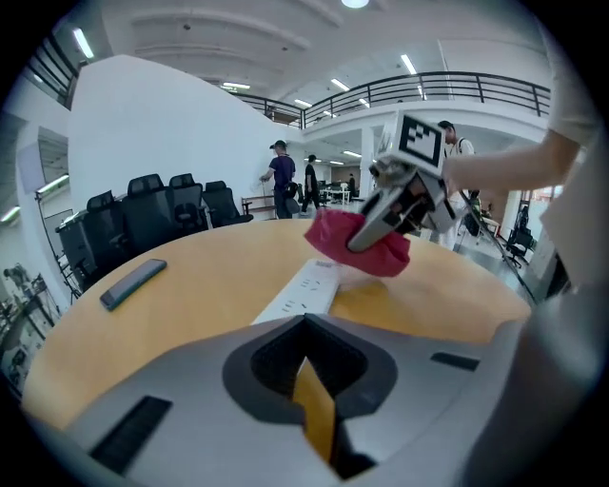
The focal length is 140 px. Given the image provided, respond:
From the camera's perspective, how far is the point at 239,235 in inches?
17.55

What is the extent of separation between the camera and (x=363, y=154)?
3.19 m

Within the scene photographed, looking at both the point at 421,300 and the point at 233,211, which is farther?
the point at 233,211

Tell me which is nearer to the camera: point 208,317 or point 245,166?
point 208,317

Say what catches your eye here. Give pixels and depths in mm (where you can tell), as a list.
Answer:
- strip (303, 291)
- cloth (379, 257): 191 mm

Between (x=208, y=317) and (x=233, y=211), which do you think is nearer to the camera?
(x=208, y=317)

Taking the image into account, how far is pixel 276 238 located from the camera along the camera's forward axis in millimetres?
421

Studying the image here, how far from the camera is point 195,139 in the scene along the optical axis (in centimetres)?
171.5

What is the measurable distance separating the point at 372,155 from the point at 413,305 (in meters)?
4.08

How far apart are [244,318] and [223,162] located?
288.1cm

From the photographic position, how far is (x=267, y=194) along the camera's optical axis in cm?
289.5

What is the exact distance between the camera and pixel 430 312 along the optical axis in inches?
5.78

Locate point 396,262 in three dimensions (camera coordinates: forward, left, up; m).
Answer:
(0.188, -0.137, -0.027)

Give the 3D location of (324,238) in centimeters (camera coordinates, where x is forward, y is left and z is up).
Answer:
(19.9, -3.0, 0.9)

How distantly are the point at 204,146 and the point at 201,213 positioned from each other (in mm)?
1333

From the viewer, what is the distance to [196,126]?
5.386ft

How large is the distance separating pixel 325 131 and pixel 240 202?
137.98 inches

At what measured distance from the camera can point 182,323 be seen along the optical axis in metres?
0.14
